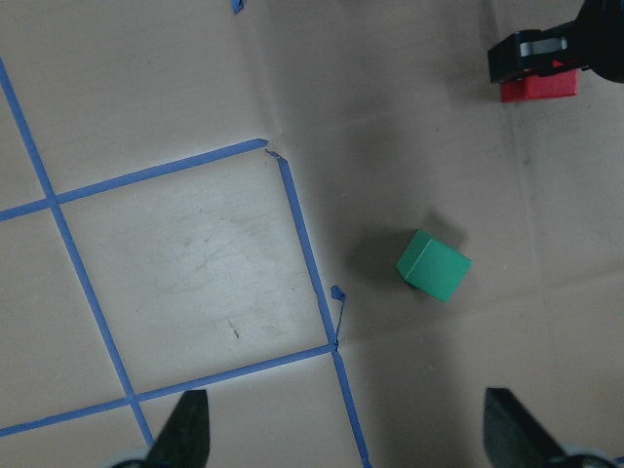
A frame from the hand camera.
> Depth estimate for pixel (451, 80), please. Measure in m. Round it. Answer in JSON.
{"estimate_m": 0.45}
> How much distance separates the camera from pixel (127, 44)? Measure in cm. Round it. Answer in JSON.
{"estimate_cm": 43}
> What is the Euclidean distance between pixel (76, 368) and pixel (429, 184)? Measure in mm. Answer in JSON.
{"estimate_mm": 436}
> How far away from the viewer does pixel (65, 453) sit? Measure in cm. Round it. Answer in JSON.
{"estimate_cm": 53}
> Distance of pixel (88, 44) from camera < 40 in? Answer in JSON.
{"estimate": true}
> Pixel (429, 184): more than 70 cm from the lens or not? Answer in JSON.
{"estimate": false}
